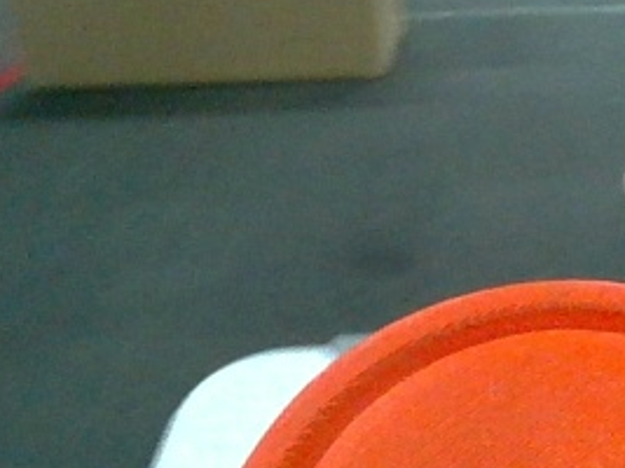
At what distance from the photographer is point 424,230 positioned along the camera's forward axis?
759 mm

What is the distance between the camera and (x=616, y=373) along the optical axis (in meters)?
0.06

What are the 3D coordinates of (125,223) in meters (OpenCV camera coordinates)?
(-0.157, -0.008, 0.839)

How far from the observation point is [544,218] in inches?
29.79

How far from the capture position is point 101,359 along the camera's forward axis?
63.4cm

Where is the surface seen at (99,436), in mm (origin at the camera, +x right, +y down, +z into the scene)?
(-119, 116, 552)

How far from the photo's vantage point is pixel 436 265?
0.70m

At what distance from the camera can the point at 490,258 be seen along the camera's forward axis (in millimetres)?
701

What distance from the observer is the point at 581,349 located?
64 mm

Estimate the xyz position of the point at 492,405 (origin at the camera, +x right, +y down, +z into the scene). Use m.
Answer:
(0.012, 0.012, 0.064)

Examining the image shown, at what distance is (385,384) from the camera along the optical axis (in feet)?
0.22

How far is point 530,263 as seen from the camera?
682 mm

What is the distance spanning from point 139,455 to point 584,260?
0.34 m

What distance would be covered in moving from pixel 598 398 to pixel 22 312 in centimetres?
68.6
